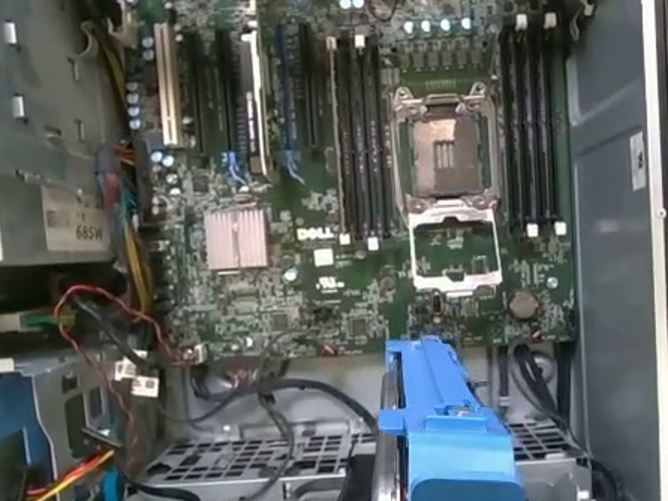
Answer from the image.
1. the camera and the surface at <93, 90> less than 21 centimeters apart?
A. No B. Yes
A
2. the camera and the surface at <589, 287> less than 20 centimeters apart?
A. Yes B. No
B
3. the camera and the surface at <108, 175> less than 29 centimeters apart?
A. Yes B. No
B
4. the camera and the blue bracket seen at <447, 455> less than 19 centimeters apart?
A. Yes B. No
A
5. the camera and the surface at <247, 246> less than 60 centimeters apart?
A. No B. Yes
B
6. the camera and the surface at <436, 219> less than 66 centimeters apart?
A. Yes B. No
A
